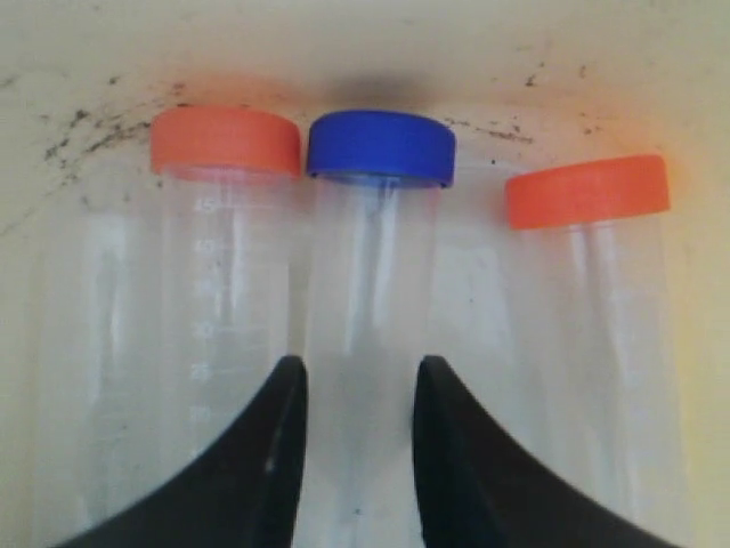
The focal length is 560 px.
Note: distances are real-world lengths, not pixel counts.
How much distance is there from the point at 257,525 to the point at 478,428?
0.04 meters

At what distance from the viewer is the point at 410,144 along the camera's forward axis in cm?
9.7

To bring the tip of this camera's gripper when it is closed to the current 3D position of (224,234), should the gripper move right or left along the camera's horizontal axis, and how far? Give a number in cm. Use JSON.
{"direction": "left", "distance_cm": 2.8}

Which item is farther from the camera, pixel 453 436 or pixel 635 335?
pixel 635 335

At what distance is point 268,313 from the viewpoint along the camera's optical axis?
0.392ft

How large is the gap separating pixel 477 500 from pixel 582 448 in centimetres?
7.5

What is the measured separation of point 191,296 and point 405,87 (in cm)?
6.3

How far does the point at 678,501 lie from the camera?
5.25 inches

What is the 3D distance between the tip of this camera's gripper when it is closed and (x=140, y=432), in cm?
4.8

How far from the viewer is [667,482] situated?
133 millimetres

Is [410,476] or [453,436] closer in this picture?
[453,436]

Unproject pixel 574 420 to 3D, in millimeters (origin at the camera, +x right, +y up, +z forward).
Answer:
(50, -40, 134)

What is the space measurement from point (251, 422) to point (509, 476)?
3.9 centimetres

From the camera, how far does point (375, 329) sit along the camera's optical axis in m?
0.12

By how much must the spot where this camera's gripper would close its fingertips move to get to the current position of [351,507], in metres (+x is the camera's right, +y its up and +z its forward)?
(-0.002, -0.023, 0.002)

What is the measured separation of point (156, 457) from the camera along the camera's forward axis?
12.2 centimetres

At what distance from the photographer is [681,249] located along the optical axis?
0.13 metres

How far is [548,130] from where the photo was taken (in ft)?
0.42

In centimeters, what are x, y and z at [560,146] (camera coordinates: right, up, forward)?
(4.5, 2.3, 12.8)

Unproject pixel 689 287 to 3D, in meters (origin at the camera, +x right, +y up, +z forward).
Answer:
(0.075, -0.009, 0.131)

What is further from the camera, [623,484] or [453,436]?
[623,484]

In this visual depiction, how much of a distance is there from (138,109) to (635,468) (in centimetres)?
13.7

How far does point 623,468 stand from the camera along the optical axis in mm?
131

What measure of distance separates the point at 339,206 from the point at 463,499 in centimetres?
6.2
